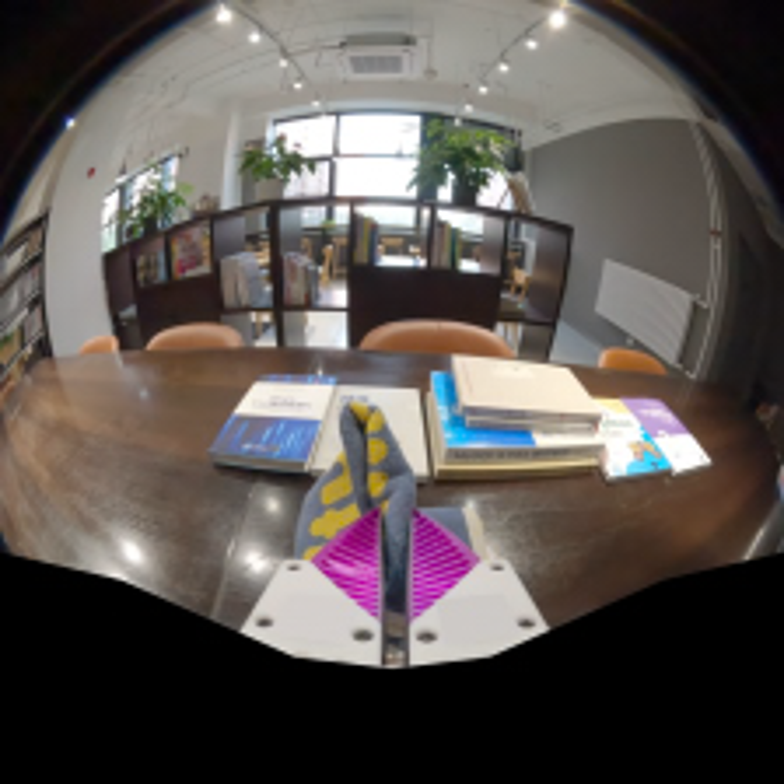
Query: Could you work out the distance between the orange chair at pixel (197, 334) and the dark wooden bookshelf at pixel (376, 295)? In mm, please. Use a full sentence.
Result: As the crow flies, the orange chair at pixel (197, 334) to the dark wooden bookshelf at pixel (376, 295) is 859 millimetres.
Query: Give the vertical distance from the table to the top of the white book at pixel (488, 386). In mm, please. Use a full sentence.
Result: The top of the white book at pixel (488, 386) is 87 millimetres above the table.
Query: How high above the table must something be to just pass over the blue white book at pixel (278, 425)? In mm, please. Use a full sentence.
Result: The top of the blue white book at pixel (278, 425) is 34 millimetres above the table.
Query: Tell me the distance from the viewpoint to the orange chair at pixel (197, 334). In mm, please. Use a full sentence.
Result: The camera sees the orange chair at pixel (197, 334) at a depth of 767 millimetres.
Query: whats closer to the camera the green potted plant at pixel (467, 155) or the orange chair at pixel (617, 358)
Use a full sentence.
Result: Of the green potted plant at pixel (467, 155) and the orange chair at pixel (617, 358), the lower depth value goes to the orange chair.
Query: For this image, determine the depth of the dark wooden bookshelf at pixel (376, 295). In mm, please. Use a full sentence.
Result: The dark wooden bookshelf at pixel (376, 295) has a depth from the camera of 1404 millimetres.
